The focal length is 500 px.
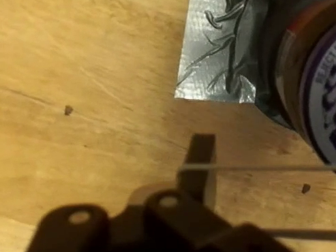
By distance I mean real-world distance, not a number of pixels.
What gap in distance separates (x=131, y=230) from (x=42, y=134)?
8.34 inches

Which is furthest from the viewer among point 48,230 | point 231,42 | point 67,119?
point 67,119

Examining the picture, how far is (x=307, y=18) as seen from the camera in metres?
0.196

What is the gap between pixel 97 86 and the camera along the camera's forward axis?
306mm

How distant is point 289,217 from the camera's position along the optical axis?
318mm

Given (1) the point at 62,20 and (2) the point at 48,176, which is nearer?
(1) the point at 62,20

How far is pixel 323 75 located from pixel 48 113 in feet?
0.647

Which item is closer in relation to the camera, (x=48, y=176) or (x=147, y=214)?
(x=147, y=214)

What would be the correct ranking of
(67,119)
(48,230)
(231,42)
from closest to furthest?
(48,230) → (231,42) → (67,119)

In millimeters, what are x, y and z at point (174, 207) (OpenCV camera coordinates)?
(2, 18, 116)

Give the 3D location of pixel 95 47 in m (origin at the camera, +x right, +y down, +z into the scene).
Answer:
(-0.042, -0.046, 0.300)

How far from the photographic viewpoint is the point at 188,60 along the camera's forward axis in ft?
0.969

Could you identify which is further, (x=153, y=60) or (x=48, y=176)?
(x=48, y=176)

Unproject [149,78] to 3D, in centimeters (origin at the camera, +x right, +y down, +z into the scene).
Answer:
(-1.0, -2.8, 30.1)

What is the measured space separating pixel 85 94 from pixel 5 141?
5.6 centimetres

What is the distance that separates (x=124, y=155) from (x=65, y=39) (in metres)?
0.077

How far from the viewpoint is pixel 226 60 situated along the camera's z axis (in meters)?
0.292

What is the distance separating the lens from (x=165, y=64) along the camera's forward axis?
298 millimetres

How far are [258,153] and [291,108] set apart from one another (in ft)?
0.407

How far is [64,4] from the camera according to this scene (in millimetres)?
295

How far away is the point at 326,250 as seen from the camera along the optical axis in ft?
1.072

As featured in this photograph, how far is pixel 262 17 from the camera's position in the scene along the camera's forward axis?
0.282 meters

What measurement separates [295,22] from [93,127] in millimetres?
150
